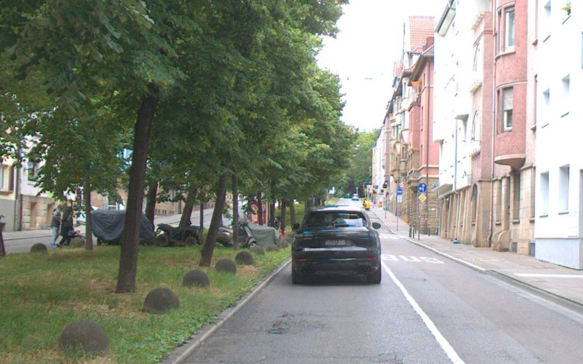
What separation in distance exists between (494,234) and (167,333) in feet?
105

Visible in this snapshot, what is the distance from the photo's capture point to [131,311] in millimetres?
12725

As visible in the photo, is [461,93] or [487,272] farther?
[461,93]

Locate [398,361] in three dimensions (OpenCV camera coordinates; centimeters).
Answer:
(115, 184, 969)

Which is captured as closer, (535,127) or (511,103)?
(535,127)

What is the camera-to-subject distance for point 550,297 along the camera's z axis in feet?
59.0

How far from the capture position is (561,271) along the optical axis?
25478 mm

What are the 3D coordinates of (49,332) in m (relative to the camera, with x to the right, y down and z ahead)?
(-2.54, 1.52, 9.83)

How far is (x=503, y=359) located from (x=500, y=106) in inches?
1138

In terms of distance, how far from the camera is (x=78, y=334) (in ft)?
28.9

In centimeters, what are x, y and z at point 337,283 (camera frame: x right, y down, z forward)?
(102, 216, 2016)

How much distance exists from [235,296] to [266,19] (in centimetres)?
491

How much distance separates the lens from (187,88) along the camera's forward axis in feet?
49.8

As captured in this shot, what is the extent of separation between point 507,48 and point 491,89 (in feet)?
22.7

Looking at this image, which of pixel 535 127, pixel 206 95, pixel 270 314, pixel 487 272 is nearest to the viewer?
pixel 270 314

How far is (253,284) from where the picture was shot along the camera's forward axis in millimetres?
18570

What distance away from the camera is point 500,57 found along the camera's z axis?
3769 cm

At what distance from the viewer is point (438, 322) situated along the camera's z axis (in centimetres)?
1287

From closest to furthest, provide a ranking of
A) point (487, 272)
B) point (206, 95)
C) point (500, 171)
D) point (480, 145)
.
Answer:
point (206, 95)
point (487, 272)
point (500, 171)
point (480, 145)

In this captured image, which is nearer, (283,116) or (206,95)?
(206,95)

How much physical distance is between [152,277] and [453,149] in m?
40.9

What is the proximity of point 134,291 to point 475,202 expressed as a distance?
113 feet

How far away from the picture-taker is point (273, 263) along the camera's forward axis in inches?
1013
